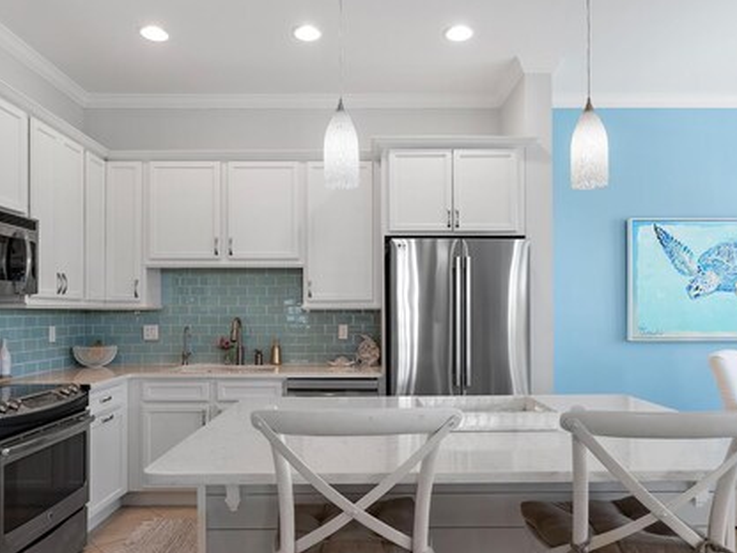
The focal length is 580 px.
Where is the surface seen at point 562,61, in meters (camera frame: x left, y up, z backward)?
(-1.22, 1.35, -3.74)

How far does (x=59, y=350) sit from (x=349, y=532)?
3279 mm

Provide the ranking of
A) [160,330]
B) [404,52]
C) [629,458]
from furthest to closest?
[160,330] → [404,52] → [629,458]

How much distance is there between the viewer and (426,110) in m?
4.32

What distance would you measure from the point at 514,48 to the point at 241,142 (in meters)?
1.99

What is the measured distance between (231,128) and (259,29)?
111 cm

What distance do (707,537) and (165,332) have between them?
3.73 m

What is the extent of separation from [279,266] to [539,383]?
1.91 m

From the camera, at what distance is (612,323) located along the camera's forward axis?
4335 millimetres

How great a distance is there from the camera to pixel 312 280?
4.00m

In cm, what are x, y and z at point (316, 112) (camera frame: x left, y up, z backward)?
(38, 119, -430)

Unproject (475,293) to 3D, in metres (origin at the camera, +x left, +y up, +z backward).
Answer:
(-0.64, -0.10, -3.44)

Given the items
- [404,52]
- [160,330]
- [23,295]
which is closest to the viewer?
[23,295]

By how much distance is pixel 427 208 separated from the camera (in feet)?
12.2

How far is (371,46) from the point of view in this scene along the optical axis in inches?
139

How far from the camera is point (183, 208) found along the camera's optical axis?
404 cm

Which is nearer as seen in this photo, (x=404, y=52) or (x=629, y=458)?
(x=629, y=458)

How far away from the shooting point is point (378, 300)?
398 centimetres

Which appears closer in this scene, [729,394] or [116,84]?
[729,394]

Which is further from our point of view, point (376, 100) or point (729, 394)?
point (376, 100)

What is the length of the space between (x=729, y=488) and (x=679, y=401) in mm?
3329

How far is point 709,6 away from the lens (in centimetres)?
314

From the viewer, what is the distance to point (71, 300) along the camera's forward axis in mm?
3459
